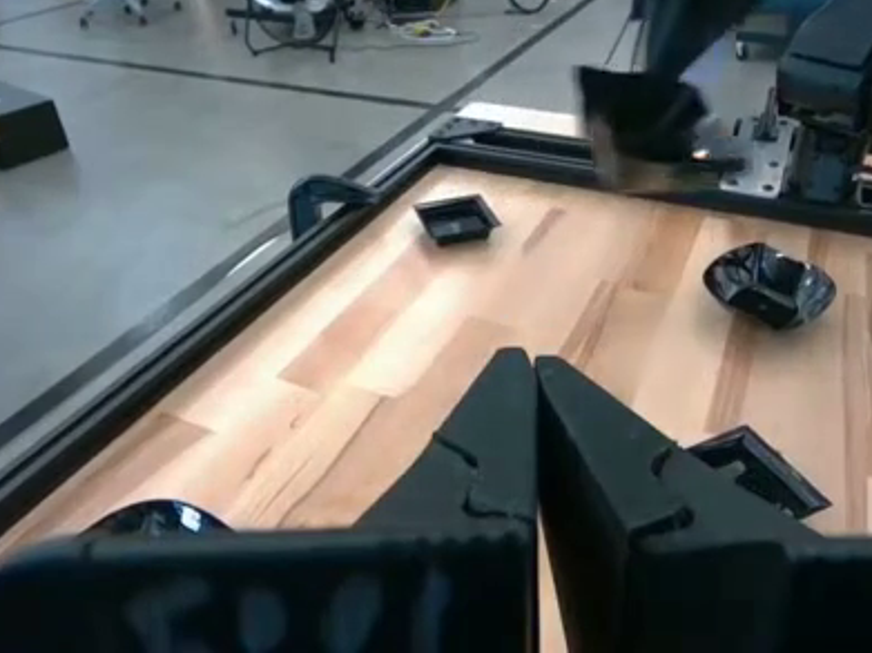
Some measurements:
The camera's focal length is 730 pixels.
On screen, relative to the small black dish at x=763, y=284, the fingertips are lower.
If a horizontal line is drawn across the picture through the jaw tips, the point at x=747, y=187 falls above it.
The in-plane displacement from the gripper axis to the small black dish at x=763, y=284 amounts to 19.1 cm right and 13.4 cm down.
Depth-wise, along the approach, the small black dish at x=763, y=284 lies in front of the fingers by 37.2 cm.
